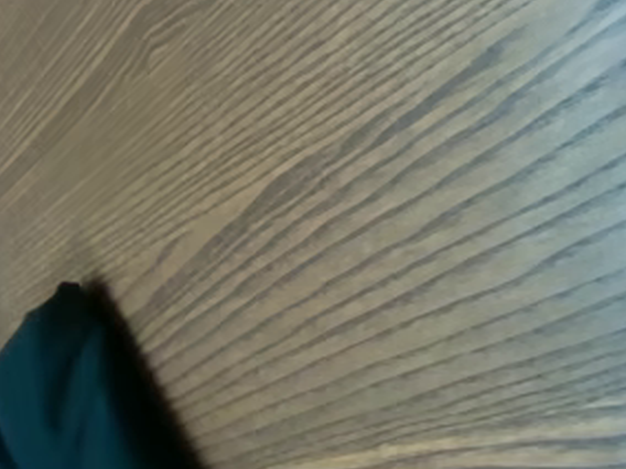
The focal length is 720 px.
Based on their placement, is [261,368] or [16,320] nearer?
[261,368]

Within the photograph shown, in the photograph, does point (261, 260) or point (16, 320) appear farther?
point (16, 320)

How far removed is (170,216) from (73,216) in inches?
3.40

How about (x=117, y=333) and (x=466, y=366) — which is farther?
(x=117, y=333)

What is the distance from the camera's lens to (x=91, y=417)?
15.14 inches

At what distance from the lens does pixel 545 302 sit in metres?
0.240

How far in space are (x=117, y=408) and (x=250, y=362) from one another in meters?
0.088

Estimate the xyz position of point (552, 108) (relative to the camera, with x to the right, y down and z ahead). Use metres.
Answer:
(0.075, -0.039, 0.221)

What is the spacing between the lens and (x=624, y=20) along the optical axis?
0.661ft

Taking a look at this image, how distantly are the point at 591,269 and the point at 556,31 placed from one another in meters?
0.075

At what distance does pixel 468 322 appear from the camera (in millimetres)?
261

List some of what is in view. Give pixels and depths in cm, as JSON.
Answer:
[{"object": "black T-shirt", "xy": [89, 443], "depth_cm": 38.6}]

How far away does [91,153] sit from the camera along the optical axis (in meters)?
0.384

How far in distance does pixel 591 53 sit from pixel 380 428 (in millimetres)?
171

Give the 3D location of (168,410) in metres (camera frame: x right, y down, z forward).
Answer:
(-0.078, 0.095, 0.394)

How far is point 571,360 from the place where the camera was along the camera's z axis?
0.239 meters

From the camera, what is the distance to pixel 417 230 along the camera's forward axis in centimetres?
26.5

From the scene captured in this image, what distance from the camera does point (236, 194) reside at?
320 mm
